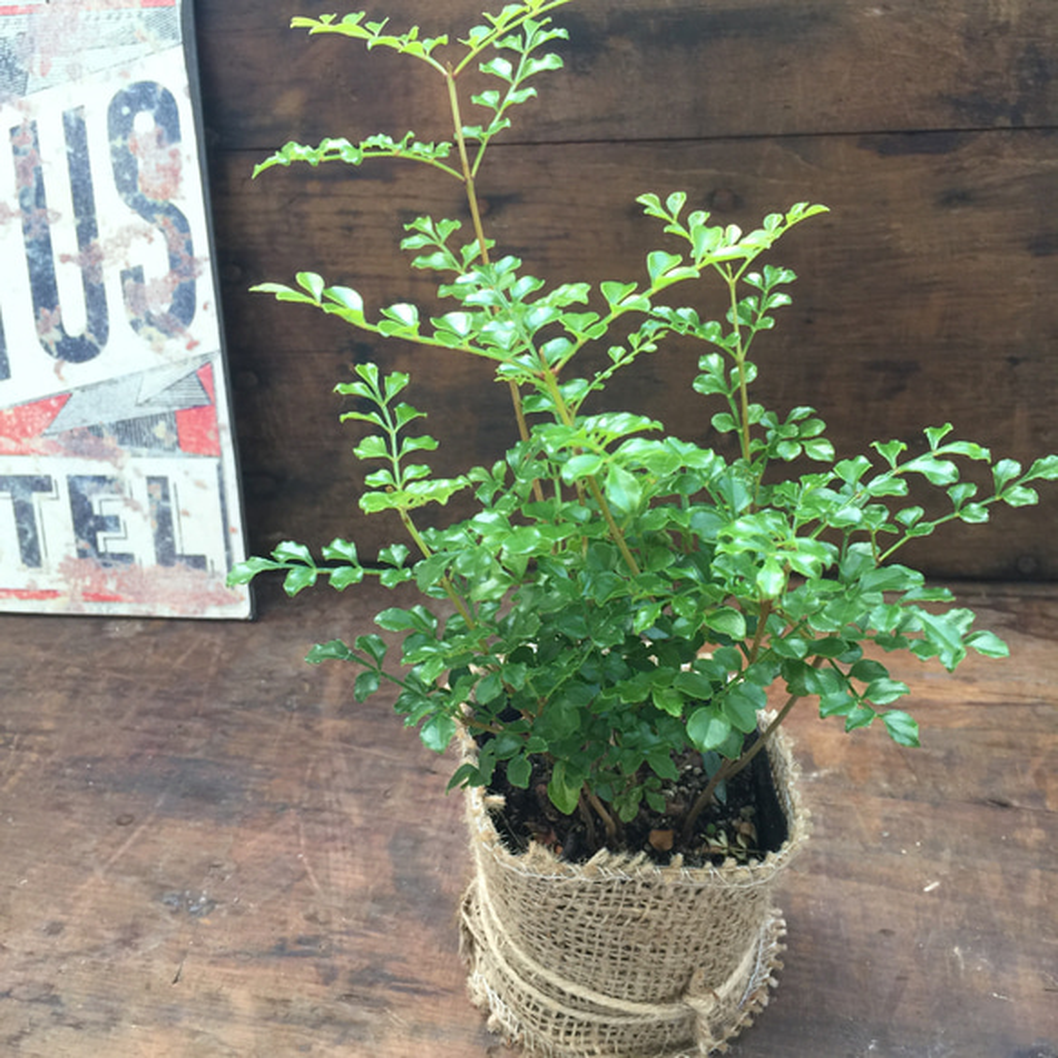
Range to the plant stem near (x=481, y=233)?
[a] 61.3 centimetres
[b] 92.4 centimetres
a
Guess how far the burlap pot cover is from the lens.
[a] 94.6 centimetres
[b] 58.8 centimetres
[c] 36.5 centimetres
b
Please estimate how far the burlap pot cover near (x=625, y=942) lies from the plant stem near (x=481, y=233).
[a] 43.2 centimetres
[b] 16.5 centimetres
[c] 69.7 centimetres
[d] 26.7 centimetres
d
